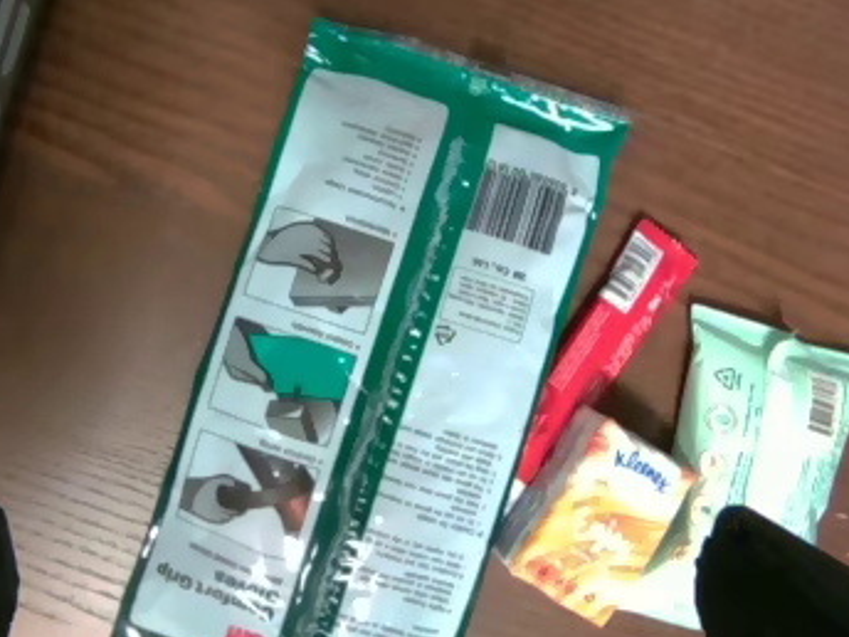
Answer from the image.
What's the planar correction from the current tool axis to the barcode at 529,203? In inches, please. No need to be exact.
3 in right, then 2 in down.
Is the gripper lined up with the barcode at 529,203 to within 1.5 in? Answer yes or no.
No.
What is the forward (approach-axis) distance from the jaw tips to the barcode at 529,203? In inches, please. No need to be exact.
~9 in.
